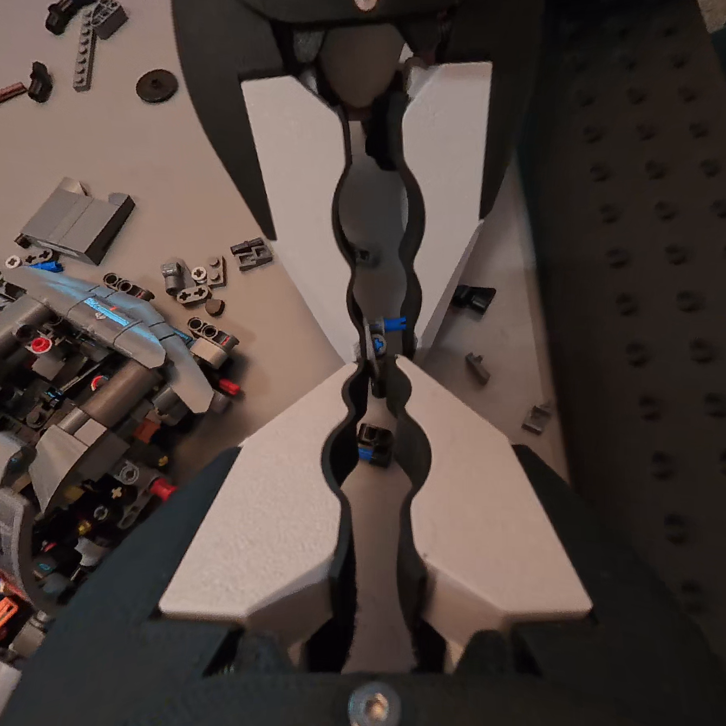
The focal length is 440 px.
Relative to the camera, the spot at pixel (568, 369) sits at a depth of 17.6 cm.
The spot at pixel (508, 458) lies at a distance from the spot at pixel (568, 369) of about 10.5 cm.
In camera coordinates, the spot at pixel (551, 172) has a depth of 20.6 cm.
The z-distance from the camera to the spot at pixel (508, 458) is 8.8 cm.
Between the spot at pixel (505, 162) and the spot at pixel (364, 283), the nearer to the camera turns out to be the spot at pixel (505, 162).
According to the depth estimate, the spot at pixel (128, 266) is 23.3 cm from the camera.
